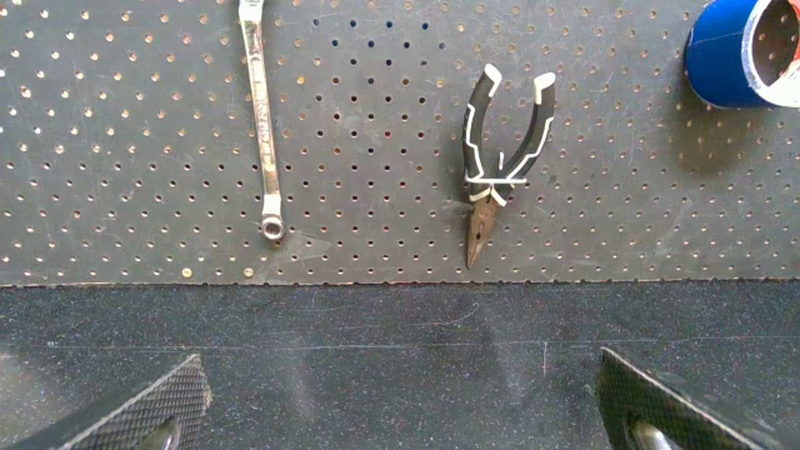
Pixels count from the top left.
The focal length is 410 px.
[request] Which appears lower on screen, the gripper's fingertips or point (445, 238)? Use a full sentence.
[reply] The gripper's fingertips are lower in the photo.
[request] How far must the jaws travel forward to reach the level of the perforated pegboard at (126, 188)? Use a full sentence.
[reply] Depth-wise, along the approach, the perforated pegboard at (126, 188) lies in front of the fingers by 21.3 cm.
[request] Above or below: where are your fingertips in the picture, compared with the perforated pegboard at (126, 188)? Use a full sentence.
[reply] The fingertips appear below the perforated pegboard at (126, 188) in the picture.
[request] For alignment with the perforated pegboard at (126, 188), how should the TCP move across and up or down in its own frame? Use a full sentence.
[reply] Aligning the claw with the perforated pegboard at (126, 188) in the gripper's own frame takes 22.3 cm to the left and 4.1 cm down.
